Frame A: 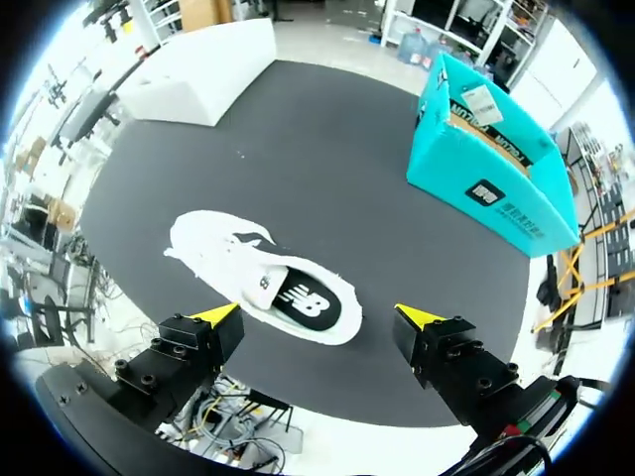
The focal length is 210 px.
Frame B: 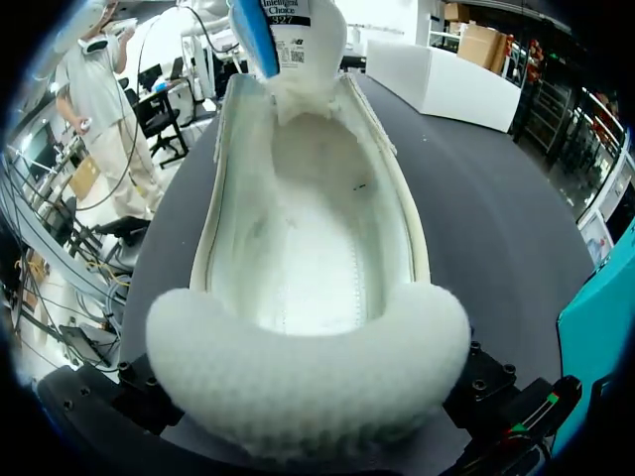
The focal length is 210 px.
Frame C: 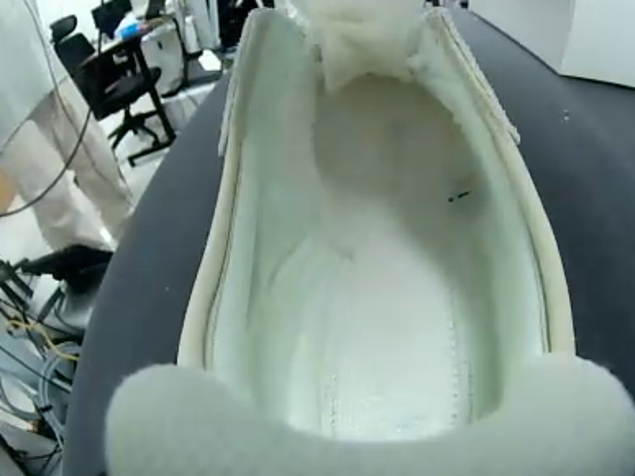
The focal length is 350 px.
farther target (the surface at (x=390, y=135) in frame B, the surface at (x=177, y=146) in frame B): surface at (x=177, y=146) in frame B
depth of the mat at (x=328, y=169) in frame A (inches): 13.5
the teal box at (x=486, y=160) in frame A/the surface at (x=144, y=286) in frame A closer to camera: teal box at (x=486, y=160) in frame A
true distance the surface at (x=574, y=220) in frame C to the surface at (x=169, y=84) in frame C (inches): 82.6
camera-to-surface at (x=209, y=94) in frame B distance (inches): 56.1
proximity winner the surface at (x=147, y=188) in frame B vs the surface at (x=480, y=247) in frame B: surface at (x=480, y=247) in frame B
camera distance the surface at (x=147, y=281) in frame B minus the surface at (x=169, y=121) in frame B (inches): -48.8
